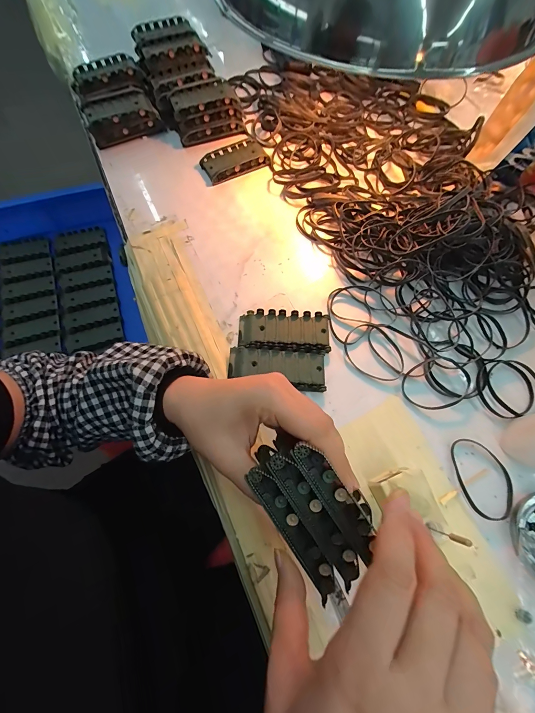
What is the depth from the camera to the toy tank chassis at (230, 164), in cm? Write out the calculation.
Edge pixels: (204, 171), (264, 150)
Real span across the view ≈ 9.1 cm
Apparent span = √((264 − 204)² + (171 − 150)²) = 64 px
Focal length ≈ 310 px
Distance from the camera = focal length × real span ÷ apparent span = 310 × 9.1 ÷ 64 = 44.1 cm
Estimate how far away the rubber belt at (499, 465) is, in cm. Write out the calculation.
Edge pixels: (462, 438), (504, 520)
Real span across the view ≈ 8.4 cm
Apparent span = √((504 − 462)² + (520 − 438)²) = 92 px
Distance from the camera = focal length × real span ÷ apparent span = 310 × 8.4 ÷ 92 = 28.3 cm
